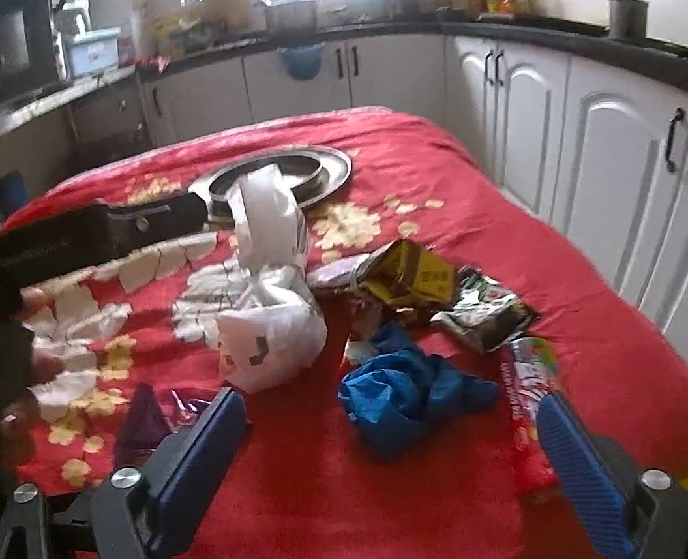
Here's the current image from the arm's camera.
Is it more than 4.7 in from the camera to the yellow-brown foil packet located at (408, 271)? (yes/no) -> yes
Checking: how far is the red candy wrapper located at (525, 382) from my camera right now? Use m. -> 0.179 m
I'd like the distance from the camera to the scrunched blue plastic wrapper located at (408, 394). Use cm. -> 17.8 cm
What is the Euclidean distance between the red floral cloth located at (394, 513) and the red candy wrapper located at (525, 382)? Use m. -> 0.090 m
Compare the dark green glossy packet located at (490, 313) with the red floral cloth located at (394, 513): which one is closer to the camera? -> the red floral cloth
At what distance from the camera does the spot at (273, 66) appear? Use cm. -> 141.4 cm
